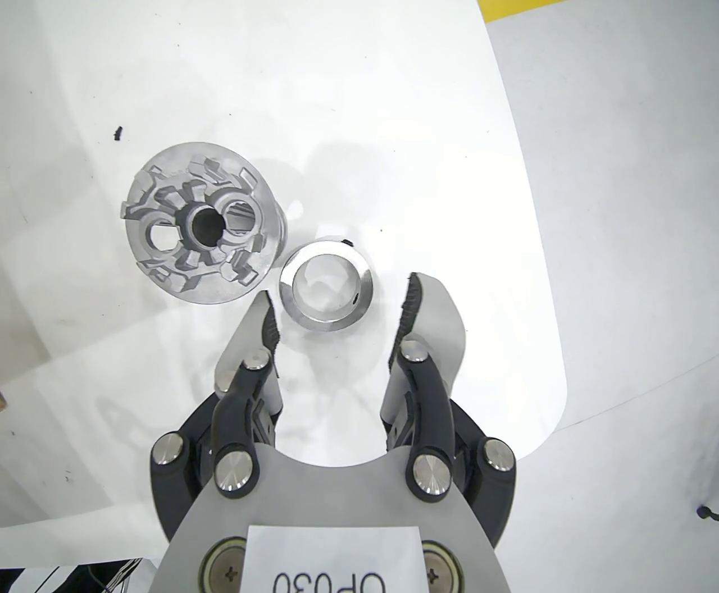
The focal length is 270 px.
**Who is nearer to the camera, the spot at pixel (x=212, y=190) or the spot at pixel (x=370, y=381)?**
the spot at pixel (x=212, y=190)

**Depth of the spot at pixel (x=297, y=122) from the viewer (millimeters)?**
around 137 mm

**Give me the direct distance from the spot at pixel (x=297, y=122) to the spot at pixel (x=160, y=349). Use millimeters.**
around 152 mm

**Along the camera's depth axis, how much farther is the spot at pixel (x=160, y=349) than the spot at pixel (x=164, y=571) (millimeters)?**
around 115 mm

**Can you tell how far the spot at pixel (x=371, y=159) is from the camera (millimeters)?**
around 141 mm

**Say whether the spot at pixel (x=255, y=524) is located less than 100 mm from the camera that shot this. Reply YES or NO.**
YES

